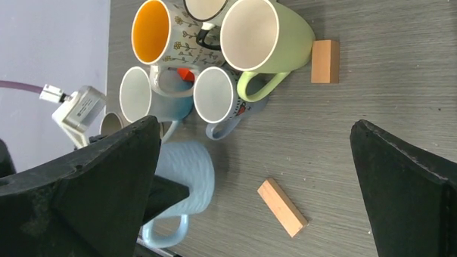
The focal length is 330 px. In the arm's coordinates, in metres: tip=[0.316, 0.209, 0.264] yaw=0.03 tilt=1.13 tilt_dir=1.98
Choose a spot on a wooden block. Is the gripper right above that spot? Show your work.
Wooden block: at (275, 196)
Going straight down, the gripper lands at: (402, 126)
Error right in the image ~ -0.159 m
Error up in the image ~ -0.090 m
Image right, in the arm's axes = (cos(yaw), sin(yaw)) = (cos(0.03), sin(0.03)) = (1.000, 0.030)
Image up, in the arm's axes = (-sin(yaw), cos(yaw)) = (-0.030, 1.000)
Move = error right * image right + error up * image up = -0.159 * (1.000, 0.030) + (-0.090) * (-0.030, 1.000) = (-0.156, -0.095) m
New position = tip + move = (0.316, 0.209) + (-0.156, -0.095) = (0.160, 0.114) m
Length of the move = sqrt((-0.156)**2 + (-0.095)**2) = 0.183 m
Lined up (within 0.02 m)? 0.183 >= 0.02, so no
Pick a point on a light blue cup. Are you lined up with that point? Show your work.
Light blue cup: at (143, 102)
Going straight down, the gripper lands at: (402, 126)
Error right in the image ~ -0.364 m
Error up in the image ~ 0.038 m
Image right, in the arm's axes = (cos(yaw), sin(yaw)) = (cos(0.03), sin(0.03)) = (1.000, 0.030)
Image up, in the arm's axes = (-sin(yaw), cos(yaw)) = (-0.030, 1.000)
Move = error right * image right + error up * image up = -0.364 * (1.000, 0.030) + 0.038 * (-0.030, 1.000) = (-0.365, 0.027) m
New position = tip + move = (0.316, 0.209) + (-0.365, 0.027) = (-0.049, 0.236) m
Length of the move = sqrt((-0.365)**2 + 0.027**2) = 0.366 m
Lined up (within 0.02 m)? 0.366 >= 0.02, so no
